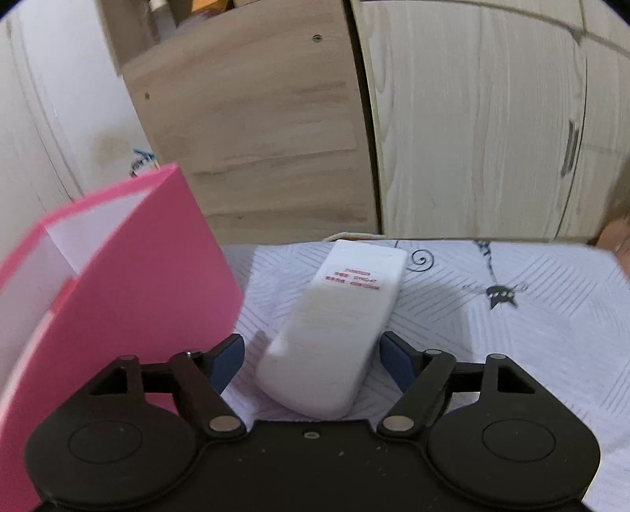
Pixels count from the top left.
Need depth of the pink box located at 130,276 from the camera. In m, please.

It's 0.111 metres away.

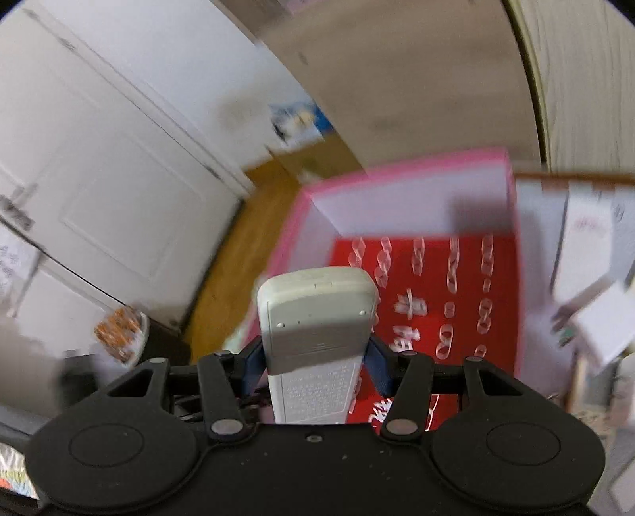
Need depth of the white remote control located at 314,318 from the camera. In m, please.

It's 0.112 metres away.

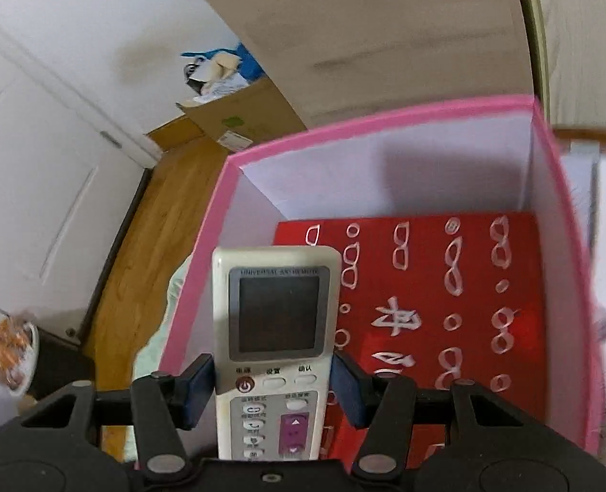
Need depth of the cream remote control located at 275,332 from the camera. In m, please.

It's 0.123 metres away.

